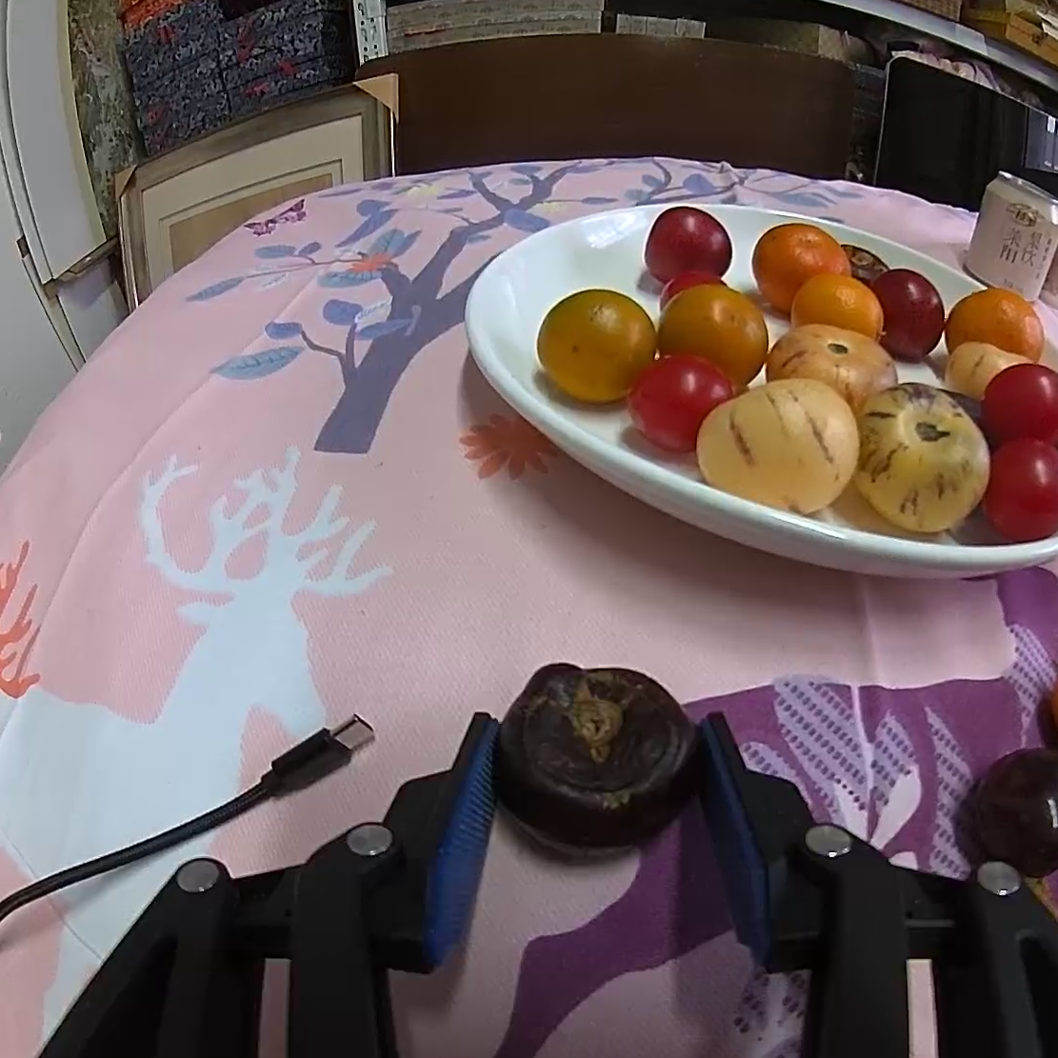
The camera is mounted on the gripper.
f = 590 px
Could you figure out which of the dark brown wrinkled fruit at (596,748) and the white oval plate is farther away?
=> The white oval plate is further away.
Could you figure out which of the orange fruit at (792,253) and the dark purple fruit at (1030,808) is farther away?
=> The orange fruit is further away.
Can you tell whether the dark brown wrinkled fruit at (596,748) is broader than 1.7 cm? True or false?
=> true
